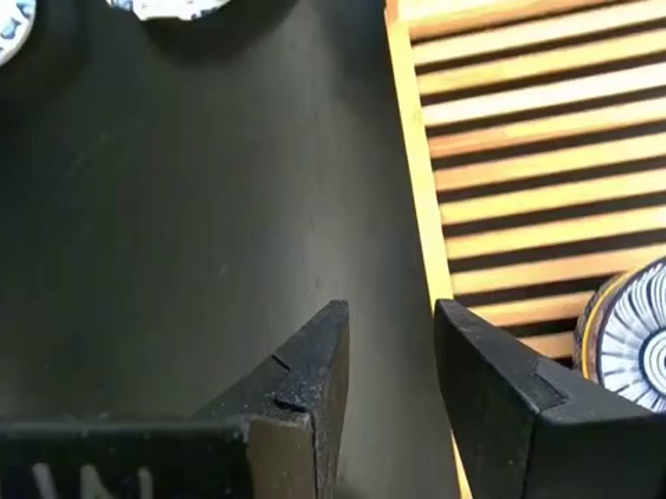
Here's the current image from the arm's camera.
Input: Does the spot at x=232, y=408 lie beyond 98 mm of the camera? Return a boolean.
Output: False
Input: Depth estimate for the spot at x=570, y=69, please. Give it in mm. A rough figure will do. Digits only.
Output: 353
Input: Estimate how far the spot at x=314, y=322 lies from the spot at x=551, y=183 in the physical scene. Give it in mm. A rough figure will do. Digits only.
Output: 311
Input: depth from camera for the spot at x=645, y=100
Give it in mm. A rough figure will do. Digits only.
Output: 340
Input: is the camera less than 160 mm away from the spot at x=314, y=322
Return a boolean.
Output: True
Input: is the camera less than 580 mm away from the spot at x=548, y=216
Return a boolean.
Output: True
